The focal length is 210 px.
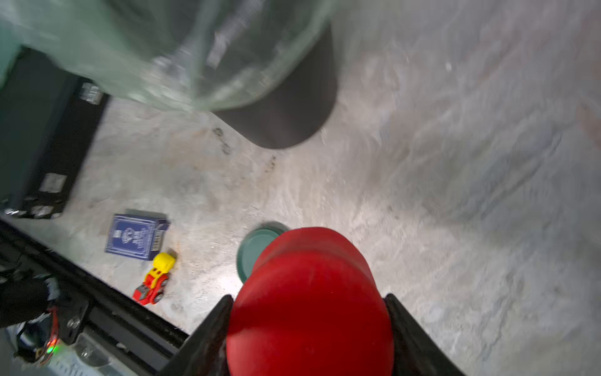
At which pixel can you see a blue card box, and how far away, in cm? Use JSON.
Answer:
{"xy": [137, 237], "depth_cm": 33.9}

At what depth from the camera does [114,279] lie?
0.352m

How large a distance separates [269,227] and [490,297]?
282 mm

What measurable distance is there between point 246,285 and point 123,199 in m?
0.428

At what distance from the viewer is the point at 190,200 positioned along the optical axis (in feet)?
1.153

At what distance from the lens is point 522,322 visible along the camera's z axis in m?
0.234

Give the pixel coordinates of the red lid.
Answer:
(308,260)

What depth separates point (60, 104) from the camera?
0.387 m

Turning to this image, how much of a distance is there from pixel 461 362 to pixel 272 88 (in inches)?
13.36

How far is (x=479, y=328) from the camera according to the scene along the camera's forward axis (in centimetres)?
24.0

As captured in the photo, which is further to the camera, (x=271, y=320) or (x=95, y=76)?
(x=95, y=76)

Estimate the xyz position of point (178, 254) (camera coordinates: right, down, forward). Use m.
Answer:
(-0.204, 0.103, 0.336)

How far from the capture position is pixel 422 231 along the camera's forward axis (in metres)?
0.272

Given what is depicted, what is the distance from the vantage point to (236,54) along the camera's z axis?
144mm

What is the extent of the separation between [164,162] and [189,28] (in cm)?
31.7

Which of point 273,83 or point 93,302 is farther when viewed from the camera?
point 93,302

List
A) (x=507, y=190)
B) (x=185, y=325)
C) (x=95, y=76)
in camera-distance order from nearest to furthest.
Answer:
(x=95, y=76) → (x=507, y=190) → (x=185, y=325)

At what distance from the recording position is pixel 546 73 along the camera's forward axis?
278 mm

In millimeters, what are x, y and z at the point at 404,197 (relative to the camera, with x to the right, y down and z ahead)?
(132, 15, 284)
